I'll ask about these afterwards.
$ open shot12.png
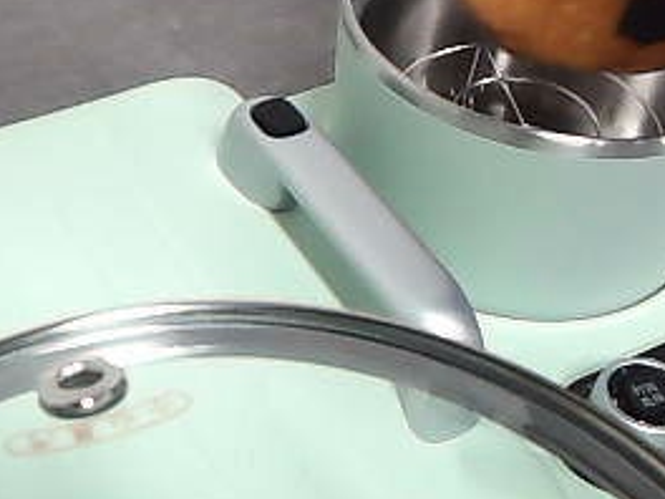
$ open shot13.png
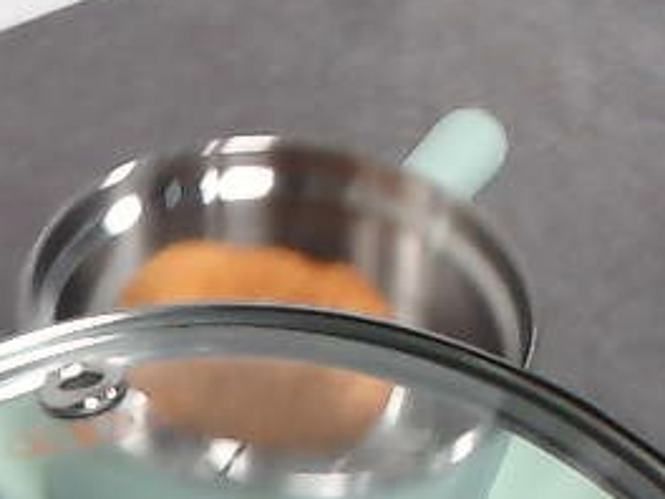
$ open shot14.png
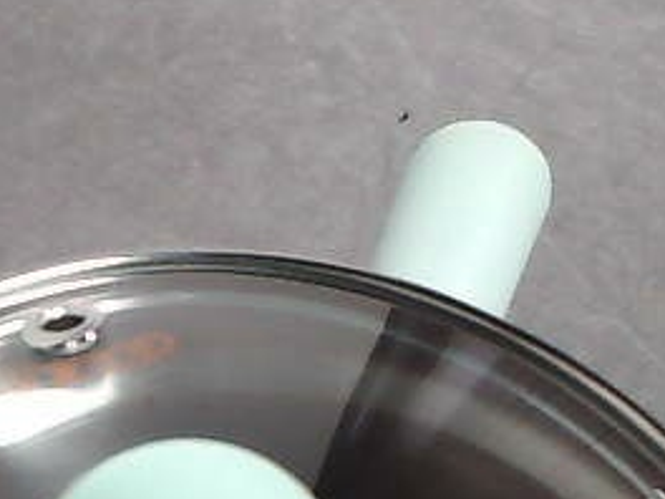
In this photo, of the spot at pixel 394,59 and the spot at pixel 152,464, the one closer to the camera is the spot at pixel 152,464.
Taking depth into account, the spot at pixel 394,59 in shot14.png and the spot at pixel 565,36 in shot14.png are 72mm apart.
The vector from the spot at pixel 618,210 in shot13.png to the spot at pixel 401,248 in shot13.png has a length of 267mm.
